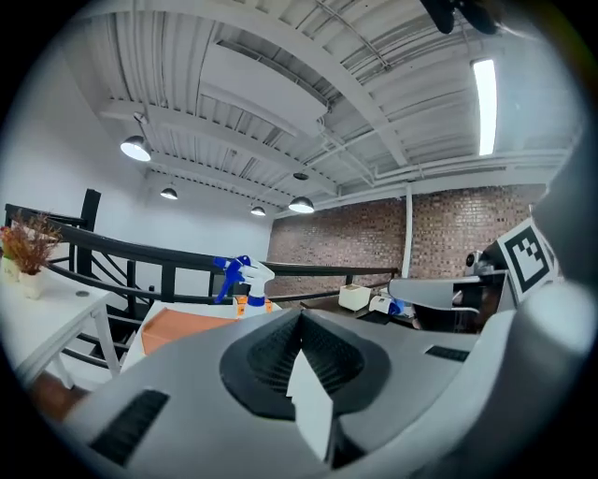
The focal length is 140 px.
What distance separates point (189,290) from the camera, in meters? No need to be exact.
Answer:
Roughly 5.8 metres
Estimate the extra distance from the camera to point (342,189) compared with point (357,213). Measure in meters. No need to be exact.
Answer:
Roughly 0.7 metres
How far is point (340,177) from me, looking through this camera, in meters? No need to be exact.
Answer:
Roughly 4.5 metres
